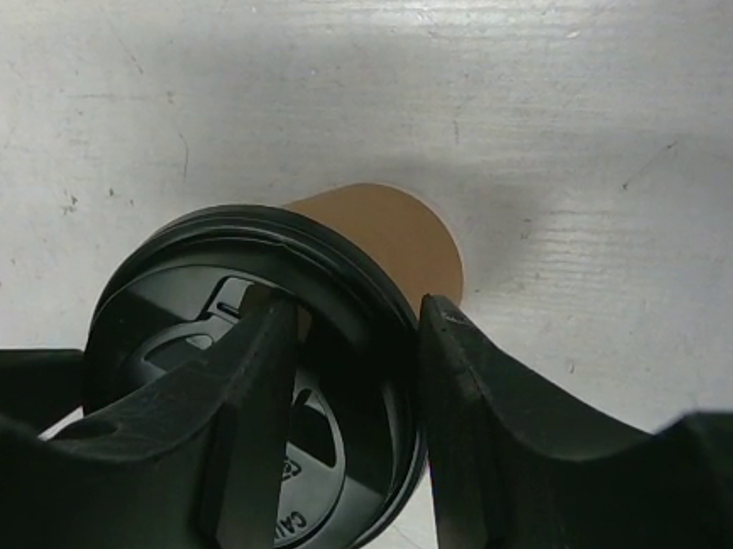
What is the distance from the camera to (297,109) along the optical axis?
0.802 ft

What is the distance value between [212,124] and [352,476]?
0.162 m

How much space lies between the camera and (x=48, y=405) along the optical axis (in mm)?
172

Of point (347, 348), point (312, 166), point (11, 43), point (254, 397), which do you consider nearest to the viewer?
point (254, 397)

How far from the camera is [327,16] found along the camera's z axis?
0.227m

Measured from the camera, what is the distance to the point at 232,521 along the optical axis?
81 mm

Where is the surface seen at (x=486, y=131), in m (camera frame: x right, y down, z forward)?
(0.040, -0.048, 0.221)

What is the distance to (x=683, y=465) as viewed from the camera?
35 millimetres

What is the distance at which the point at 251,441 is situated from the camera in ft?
0.305

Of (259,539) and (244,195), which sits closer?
(259,539)

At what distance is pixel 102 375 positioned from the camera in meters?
0.165

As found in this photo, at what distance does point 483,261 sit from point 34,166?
0.695 ft

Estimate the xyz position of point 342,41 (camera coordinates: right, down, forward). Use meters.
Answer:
(-0.008, -0.082, 0.229)

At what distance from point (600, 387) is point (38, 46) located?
0.267 metres

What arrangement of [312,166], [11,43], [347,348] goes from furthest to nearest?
1. [11,43]
2. [312,166]
3. [347,348]

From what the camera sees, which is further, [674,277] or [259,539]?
[674,277]

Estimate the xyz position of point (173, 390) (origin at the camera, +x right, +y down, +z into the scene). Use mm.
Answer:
(-26, 15, 90)

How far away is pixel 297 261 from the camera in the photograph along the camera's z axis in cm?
14.6

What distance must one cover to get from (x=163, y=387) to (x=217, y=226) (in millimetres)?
64

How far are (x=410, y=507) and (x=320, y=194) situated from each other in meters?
0.142

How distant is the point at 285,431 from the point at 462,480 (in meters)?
0.050

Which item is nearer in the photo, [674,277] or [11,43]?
[674,277]

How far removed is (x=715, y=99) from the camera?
0.630 ft
